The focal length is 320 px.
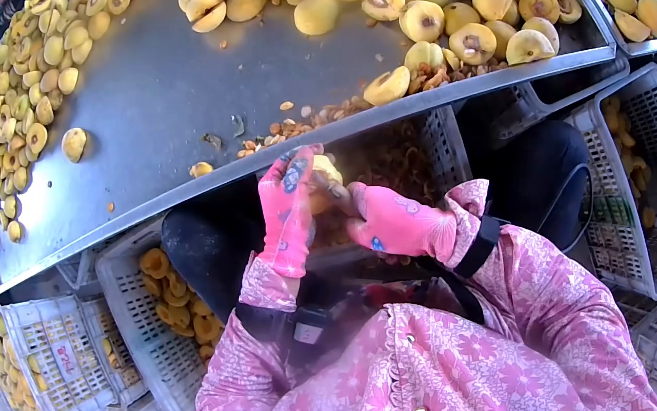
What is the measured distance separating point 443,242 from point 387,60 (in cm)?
27.1

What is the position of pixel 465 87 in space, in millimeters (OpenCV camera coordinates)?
(164, -142, 334)

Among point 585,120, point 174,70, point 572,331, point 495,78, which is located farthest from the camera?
point 585,120

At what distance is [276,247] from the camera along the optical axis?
31.5cm

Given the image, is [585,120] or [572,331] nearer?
[572,331]

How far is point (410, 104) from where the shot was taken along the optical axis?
0.35 metres

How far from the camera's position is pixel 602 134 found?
0.48 meters

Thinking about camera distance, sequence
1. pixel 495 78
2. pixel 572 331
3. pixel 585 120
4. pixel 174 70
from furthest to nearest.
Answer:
pixel 585 120 > pixel 174 70 > pixel 495 78 > pixel 572 331

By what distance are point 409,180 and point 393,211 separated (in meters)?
0.44

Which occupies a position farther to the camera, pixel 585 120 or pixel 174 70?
pixel 585 120

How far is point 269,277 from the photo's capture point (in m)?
0.31

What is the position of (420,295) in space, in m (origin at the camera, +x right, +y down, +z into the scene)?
(0.109, 0.109, 0.357)

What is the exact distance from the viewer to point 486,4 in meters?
0.34

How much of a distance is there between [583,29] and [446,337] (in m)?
0.54

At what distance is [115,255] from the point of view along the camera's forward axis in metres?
0.69

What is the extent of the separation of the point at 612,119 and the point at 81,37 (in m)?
1.44

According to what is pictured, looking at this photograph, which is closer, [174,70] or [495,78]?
[495,78]

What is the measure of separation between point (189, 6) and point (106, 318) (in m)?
0.88

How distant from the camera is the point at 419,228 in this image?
28.5cm

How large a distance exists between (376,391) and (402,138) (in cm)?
63.6

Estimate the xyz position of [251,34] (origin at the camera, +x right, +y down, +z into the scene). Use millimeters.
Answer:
(-131, -278, 453)

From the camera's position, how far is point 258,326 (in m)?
0.30

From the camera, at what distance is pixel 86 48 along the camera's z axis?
542 mm
